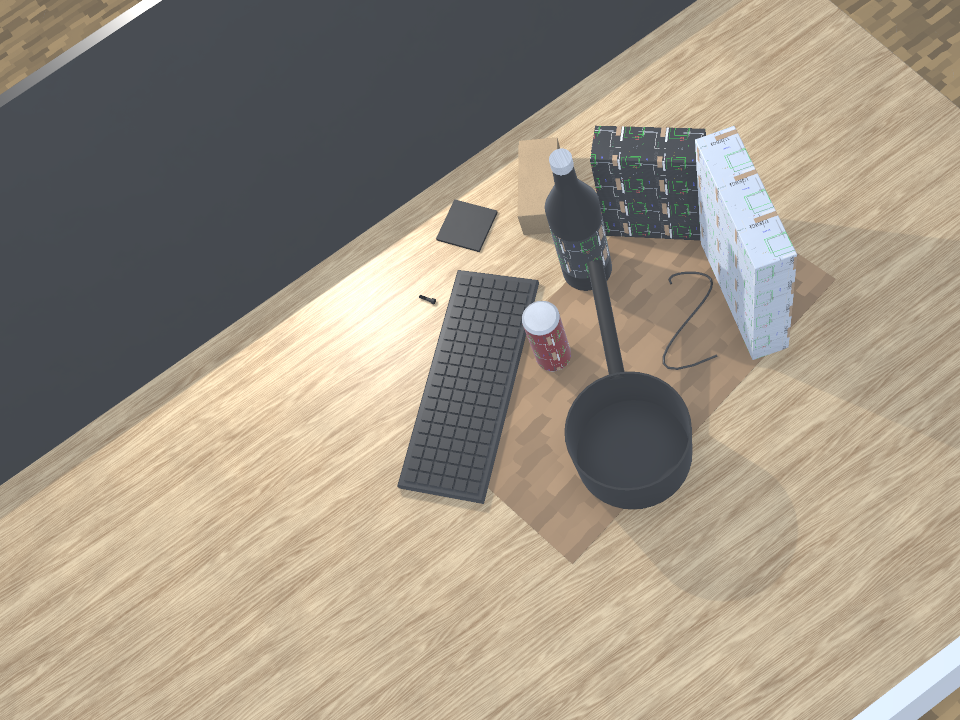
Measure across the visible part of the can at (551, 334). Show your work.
Physical span: about 5.2 cm
Endpoints: (529, 341), (564, 330)
Apparent span = sqrt((564 - 529)^2 + (341 - 330)^2) = 37 px
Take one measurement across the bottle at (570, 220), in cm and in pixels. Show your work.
Physical span: about 7.3 cm
Endpoints: (549, 225), (601, 214)
Apparent span = sqrt((601 - 549)^2 + (225 - 214)^2) = 53 px
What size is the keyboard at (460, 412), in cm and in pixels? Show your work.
Physical span: about 35.6 cm
Endpoints: (440, 495), (495, 275)
Apparent span = sqrt((495 - 440)^2 + (495 - 275)^2) = 227 px
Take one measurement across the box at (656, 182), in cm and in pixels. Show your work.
Physical span: about 14.4 cm
Endpoints: (594, 179), (697, 184)
Apparent span = sqrt((697 - 594)^2 + (184 - 179)^2) = 103 px
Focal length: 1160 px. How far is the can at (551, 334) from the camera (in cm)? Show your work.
Distance = focal length * physical span / apparent span = 1160 * 5.2 / 37 = 163.0 cm
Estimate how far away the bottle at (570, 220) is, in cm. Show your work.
Distance = focal length * physical span / apparent span = 1160 * 7.3 / 53 = 159.8 cm
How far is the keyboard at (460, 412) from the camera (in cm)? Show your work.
Distance = focal length * physical span / apparent span = 1160 * 35.6 / 227 = 181.9 cm
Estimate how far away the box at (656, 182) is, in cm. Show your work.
Distance = focal length * physical span / apparent span = 1160 * 14.4 / 103 = 162.2 cm
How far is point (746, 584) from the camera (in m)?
1.533
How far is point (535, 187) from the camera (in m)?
1.783
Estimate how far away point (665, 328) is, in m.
1.706
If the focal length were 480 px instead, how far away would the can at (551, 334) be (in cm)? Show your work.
Distance = focal length * physical span / apparent span = 480 * 5.2 / 37 = 67.5 cm
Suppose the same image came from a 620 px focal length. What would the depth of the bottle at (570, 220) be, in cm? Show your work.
Distance = focal length * physical span / apparent span = 620 * 7.3 / 53 = 85.4 cm
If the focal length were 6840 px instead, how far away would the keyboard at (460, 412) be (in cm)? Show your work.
Distance = focal length * physical span / apparent span = 6840 * 35.6 / 227 = 1072.7 cm
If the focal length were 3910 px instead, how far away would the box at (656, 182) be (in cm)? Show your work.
Distance = focal length * physical span / apparent span = 3910 * 14.4 / 103 = 546.6 cm
